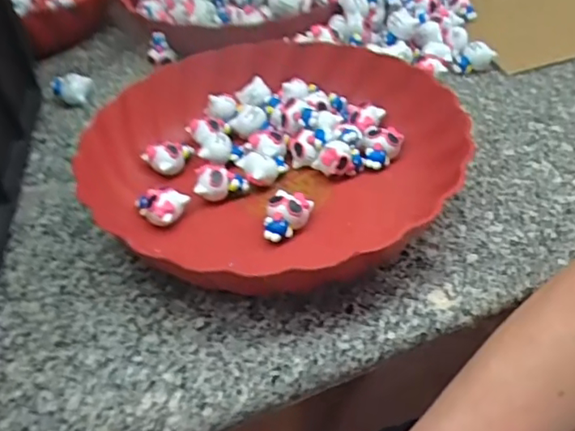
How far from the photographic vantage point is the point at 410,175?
1.345ft

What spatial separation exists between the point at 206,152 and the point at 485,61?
10.20 inches

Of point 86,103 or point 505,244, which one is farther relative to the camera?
point 86,103

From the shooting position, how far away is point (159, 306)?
0.345 m

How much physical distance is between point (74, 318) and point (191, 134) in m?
0.170

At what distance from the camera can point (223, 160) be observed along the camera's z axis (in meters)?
0.424

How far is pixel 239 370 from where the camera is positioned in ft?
1.012

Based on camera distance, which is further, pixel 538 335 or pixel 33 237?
pixel 33 237

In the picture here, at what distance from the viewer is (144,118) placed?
44.7 cm

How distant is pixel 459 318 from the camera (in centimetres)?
32.7

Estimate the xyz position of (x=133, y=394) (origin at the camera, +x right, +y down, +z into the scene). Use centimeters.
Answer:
(-7.8, 9.0, 30.2)

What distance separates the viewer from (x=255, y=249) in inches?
14.57

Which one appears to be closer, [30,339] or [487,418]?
[487,418]

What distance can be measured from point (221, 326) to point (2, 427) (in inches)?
4.65

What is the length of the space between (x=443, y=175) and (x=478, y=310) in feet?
0.310

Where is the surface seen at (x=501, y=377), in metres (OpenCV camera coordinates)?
(0.107, 0.081, 0.300)

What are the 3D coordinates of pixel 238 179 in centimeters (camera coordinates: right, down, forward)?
(-3.3, -2.4, 40.3)

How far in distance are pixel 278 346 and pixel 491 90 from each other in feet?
0.995

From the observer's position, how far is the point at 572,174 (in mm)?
407

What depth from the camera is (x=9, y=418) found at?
29.7cm

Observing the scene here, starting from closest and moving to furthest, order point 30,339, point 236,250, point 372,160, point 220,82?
point 30,339
point 236,250
point 372,160
point 220,82

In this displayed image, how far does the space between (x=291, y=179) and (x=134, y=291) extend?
13.4 centimetres

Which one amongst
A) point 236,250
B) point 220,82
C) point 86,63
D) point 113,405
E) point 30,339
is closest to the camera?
point 113,405
